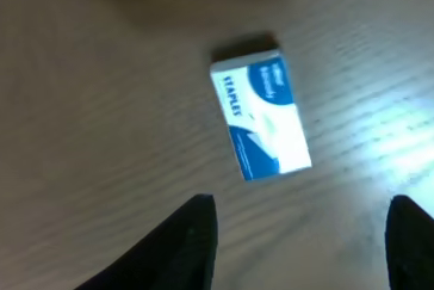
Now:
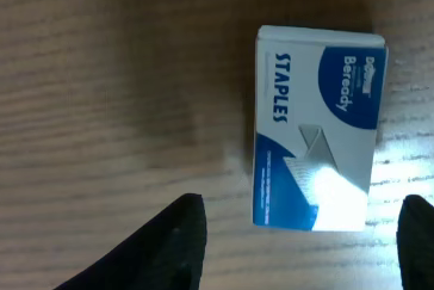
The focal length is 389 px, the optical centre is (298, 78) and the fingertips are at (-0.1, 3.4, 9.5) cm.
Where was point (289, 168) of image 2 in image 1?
[252, 140]
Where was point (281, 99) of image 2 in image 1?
[234, 102]
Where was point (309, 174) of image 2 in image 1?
[265, 140]
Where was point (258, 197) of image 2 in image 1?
[241, 162]
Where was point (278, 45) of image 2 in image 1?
[222, 73]
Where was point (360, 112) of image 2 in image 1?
[282, 96]
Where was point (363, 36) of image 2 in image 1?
[267, 53]
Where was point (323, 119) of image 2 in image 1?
[262, 106]
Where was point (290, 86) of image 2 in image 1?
[236, 93]
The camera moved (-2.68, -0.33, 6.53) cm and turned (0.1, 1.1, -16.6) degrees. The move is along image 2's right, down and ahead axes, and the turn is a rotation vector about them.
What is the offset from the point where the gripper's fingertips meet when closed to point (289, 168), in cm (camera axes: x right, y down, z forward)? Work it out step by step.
Same point in image 1: (252, 140)
Lens distortion: small
With the camera's turn undone = (252, 140) rotated by (-0.1, -1.1, 16.6) degrees = (229, 124)
Parallax in x = 229 − 289 = -60 px
Pixels from centre = 229 − 298 = -69 px
Depth = (focal length × move right − pixels from centre × move ahead) / parallax = (389 × (-2.68) − (-69) × 6.53) / (-60) = (-1042.52 − (-450.57)) / (-60) = -591.95 / (-60) = 9.9 cm
Right of the camera = (x − centre x) × depth / focal length = (289 − 298) × 9.9 / 389 = -0.2 cm
Down from the camera = (y − centre y) × depth / focal length = (168 − 78) × 9.9 / 389 = 2.3 cm
Offset = (right, down, depth) − fingertips = (-0.2, 2.3, 9.9) − (-0.1, 3.4, 9.5) = (-0.1, -1.1, 0.4) cm
Is that point where the fingertips would close? maybe
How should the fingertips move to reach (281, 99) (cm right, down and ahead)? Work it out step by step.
Same point in image 1: (234, 102)
Lens distortion: small
With the camera's turn undone = (234, 102) rotated by (-0.1, -1.1, 16.6) degrees = (222, 82)
Parallax in x = 222 − 281 = -59 px
Pixels from centre = 222 − 298 = -76 px
Depth = (focal length × move right − pixels from centre × move ahead) / parallax = (389 × (-2.68) − (-76) × 6.53) / (-59) = (-1042.52 − (-496.28)) / (-59) = -546.24 / (-59) = 9.3 cm
Right of the camera = (x − centre x) × depth / focal length = (281 − 298) × 9.3 / 389 = -0.4 cm
Down from the camera = (y − centre y) × depth / focal length = (99 − 78) × 9.3 / 389 = 0.5 cm
Offset = (right, down, depth) − fingertips = (-0.4, 0.5, 9.3) − (-0.1, 3.4, 9.5) = (-0.3, -2.9, -0.2) cm
Is that point where the fingertips would close? no
